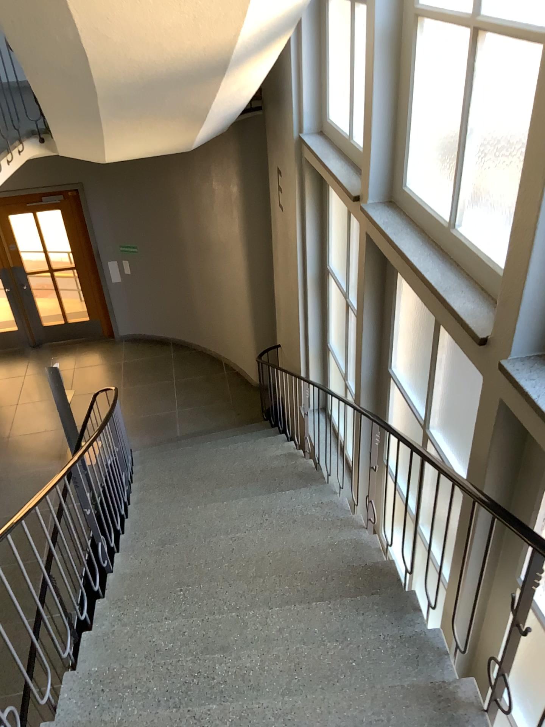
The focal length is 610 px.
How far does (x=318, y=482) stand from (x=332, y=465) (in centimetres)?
23

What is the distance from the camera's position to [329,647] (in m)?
2.61

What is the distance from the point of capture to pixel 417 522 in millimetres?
2842

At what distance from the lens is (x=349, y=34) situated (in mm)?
4316

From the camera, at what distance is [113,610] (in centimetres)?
308

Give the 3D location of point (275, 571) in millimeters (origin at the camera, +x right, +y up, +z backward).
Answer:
(23, -1207, -3396)

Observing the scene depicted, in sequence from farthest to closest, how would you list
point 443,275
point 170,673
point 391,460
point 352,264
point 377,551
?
point 352,264
point 377,551
point 391,460
point 443,275
point 170,673

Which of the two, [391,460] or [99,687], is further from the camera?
[391,460]

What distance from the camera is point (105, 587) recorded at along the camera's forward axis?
11.0ft

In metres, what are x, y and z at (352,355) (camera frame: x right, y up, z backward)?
(0.57, 0.00, -4.30)

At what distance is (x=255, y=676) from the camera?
2.47 m

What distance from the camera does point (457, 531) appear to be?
2.27m

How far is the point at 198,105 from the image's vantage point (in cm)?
403

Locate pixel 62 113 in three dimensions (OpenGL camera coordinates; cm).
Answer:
(-140, 162, -406)

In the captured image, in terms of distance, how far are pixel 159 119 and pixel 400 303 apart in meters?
2.08

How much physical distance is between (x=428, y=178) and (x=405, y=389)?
1.34m

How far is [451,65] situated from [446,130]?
0.33 m

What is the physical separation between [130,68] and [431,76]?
62.1 inches

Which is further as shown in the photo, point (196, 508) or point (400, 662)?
point (196, 508)

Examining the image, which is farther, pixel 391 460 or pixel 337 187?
pixel 337 187

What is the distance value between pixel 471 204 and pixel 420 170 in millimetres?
803

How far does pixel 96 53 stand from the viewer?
2.99 metres

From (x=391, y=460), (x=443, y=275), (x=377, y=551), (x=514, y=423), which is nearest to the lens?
(x=514, y=423)
